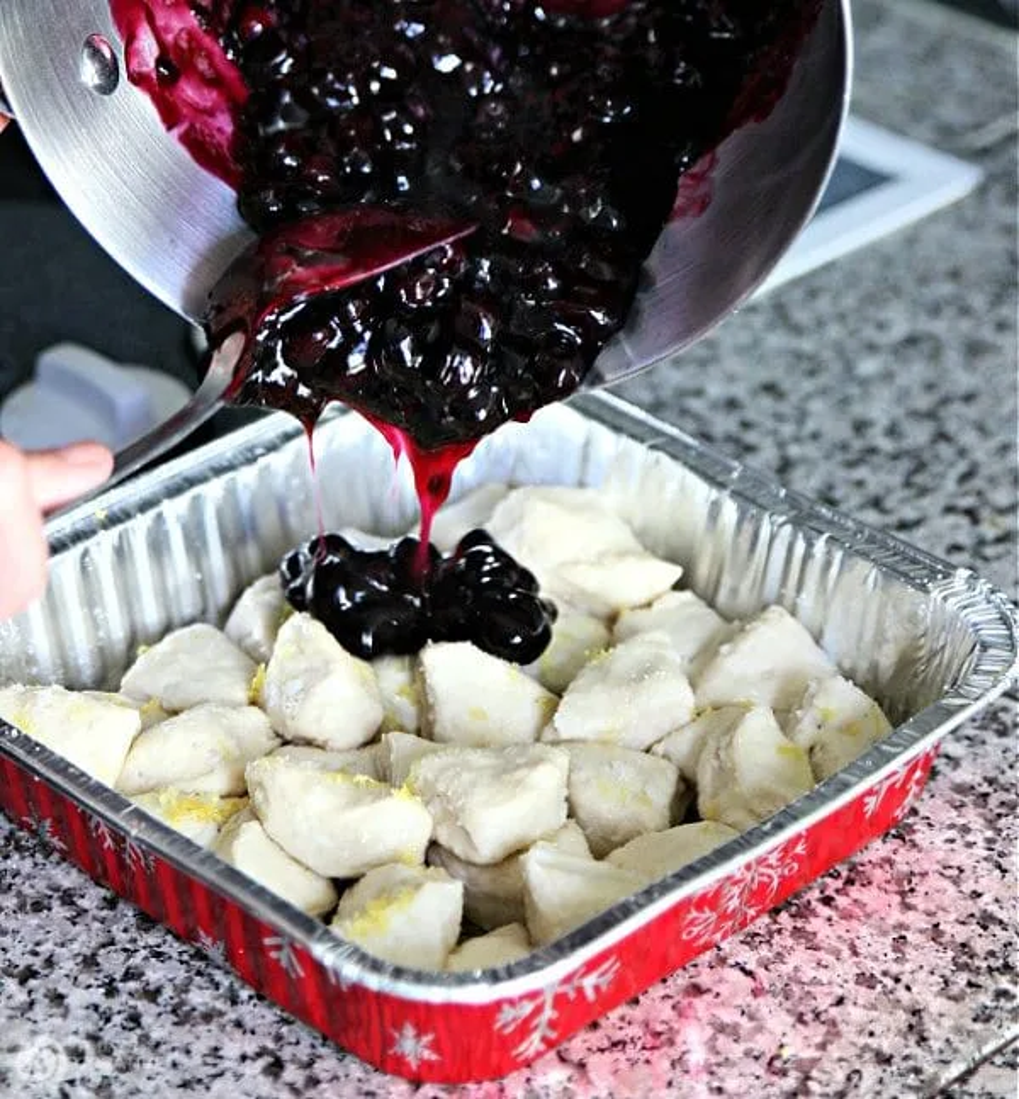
| the white dough chunk located at (337, 817) distance to camera | 60 cm |
| the white dough chunk located at (337, 817) longest dimension | 4 cm |
